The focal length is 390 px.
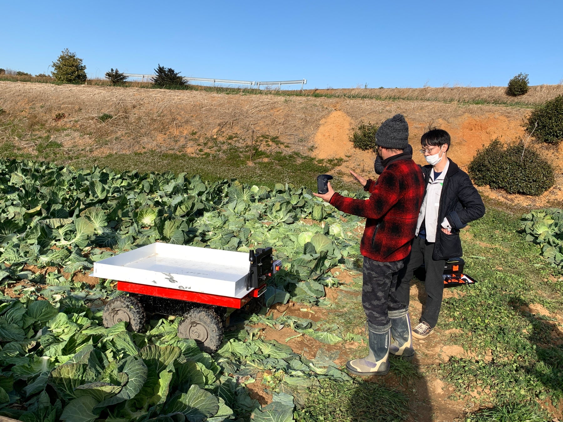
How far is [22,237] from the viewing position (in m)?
5.79

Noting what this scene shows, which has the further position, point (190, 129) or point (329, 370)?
point (190, 129)

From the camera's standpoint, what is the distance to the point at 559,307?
5.38 meters

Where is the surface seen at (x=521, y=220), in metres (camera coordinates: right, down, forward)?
(5.97, 0.25, 9.77)

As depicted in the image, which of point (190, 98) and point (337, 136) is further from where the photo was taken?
point (190, 98)

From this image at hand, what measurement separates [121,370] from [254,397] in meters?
1.10

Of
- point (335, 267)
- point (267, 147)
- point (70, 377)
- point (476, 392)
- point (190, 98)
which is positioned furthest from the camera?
point (190, 98)

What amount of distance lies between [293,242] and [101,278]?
294 cm

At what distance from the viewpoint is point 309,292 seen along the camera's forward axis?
502 cm

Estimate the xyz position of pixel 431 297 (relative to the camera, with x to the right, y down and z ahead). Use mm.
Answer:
(1609, 931, 4215)

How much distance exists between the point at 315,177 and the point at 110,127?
13836mm

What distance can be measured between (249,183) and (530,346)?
10805mm

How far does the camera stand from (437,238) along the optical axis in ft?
12.9

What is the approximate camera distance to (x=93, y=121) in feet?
79.6

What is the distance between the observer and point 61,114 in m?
25.0

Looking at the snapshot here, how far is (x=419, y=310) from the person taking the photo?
16.9ft

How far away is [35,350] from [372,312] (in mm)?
2978

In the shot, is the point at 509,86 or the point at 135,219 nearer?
the point at 135,219

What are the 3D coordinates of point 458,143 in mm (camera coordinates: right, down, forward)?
(8931, -3397, 19797)

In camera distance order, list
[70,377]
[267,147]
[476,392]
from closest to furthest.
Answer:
1. [70,377]
2. [476,392]
3. [267,147]

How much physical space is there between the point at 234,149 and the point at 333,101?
24.5 feet

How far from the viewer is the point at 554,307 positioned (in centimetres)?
535

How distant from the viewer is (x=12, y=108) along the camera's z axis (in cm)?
2564
